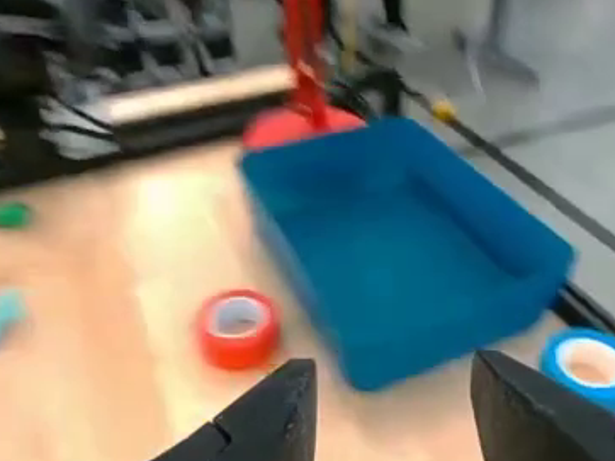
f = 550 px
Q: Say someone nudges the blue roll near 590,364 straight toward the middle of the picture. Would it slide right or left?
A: Left.
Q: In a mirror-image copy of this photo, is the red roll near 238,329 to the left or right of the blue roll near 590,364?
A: Right.
